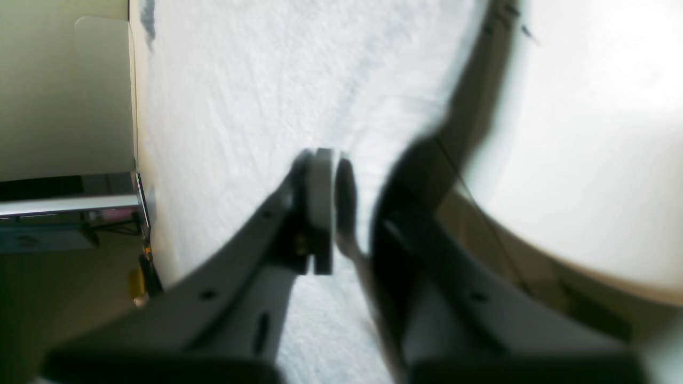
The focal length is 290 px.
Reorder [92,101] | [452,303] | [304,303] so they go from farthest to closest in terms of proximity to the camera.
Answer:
[92,101] > [304,303] > [452,303]

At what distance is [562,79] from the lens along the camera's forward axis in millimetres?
68

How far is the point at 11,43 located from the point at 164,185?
506 mm

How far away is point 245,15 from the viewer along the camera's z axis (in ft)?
0.61

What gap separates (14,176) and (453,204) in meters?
1.35

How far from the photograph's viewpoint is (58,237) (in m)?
0.81

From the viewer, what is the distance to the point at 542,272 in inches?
3.07

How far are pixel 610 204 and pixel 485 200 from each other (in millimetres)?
28

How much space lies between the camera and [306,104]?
0.496ft

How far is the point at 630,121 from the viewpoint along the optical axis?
6.1 centimetres

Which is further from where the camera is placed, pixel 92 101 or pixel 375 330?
pixel 92 101

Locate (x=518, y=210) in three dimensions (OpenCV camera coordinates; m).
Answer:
(0.049, 0.005, 0.081)

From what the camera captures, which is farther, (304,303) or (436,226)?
(304,303)

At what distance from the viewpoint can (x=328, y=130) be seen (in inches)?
5.49

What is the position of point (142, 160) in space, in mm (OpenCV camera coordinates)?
(-606, -97, 881)

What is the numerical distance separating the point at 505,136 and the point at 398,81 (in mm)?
40

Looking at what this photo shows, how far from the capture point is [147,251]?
3.673ft

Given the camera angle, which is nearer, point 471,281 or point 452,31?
point 471,281

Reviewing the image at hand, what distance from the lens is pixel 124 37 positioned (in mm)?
716

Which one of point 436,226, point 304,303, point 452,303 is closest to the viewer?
point 452,303

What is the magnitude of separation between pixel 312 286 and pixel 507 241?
122mm

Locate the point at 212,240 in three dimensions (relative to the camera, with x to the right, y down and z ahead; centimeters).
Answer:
(-15.9, 5.8, 35.5)

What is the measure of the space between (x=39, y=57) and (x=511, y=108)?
3.385 ft
